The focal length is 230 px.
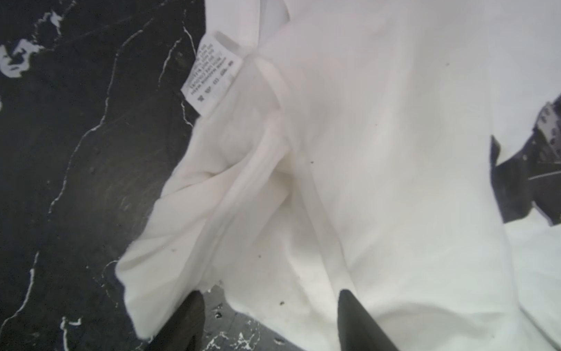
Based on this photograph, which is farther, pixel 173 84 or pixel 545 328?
pixel 545 328

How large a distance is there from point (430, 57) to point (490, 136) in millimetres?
58

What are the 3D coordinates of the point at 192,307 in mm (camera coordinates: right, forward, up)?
(-32, 83, -44)

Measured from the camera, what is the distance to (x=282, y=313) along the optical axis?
134 millimetres

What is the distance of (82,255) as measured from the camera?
128 mm

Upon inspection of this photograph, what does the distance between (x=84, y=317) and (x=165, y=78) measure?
0.138m

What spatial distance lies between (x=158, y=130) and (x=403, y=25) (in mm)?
138

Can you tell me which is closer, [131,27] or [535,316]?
[131,27]

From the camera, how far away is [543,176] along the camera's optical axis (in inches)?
5.81

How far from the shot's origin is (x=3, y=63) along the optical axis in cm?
11.1

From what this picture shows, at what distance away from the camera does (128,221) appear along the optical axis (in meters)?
0.128

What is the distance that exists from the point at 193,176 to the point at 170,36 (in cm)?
6.9

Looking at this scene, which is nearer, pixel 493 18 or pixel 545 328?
pixel 493 18

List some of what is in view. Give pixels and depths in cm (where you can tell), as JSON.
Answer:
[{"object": "table", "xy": [55, 184], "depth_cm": 12.1}, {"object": "white shirt", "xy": [395, 149]}, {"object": "small sewn label", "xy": [210, 73], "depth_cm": 11.2}]

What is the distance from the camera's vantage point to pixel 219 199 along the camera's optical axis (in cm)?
11.8

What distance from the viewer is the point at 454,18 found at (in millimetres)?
125

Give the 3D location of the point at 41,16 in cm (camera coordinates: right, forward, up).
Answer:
(-12.0, 11.0, 7.5)

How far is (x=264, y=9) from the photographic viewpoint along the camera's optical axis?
0.390 feet
